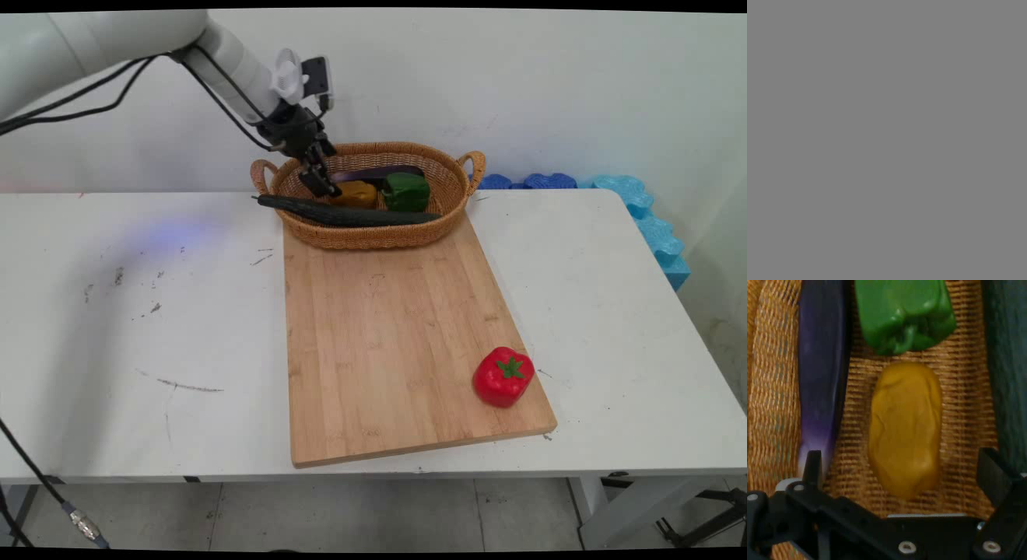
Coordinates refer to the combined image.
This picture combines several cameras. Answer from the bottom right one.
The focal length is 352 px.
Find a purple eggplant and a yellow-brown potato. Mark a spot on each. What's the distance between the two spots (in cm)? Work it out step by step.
Purple eggplant: pixel (823, 367), depth ≈ 25.9 cm
Yellow-brown potato: pixel (906, 429), depth ≈ 22.3 cm
Difference in the image plane ≈ 7.0 cm
Depth difference = 25.9 - 22.3 = 3.6 cm
Straight-line distance = √(difference in the image plane² + depth difference²) = √(7.0² + 3.6²) = 7.9 cm
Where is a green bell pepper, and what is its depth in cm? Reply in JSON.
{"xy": [904, 310], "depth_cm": 22.7}
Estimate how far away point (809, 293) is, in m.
0.268
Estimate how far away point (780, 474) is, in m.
0.264
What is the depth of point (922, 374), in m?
0.230
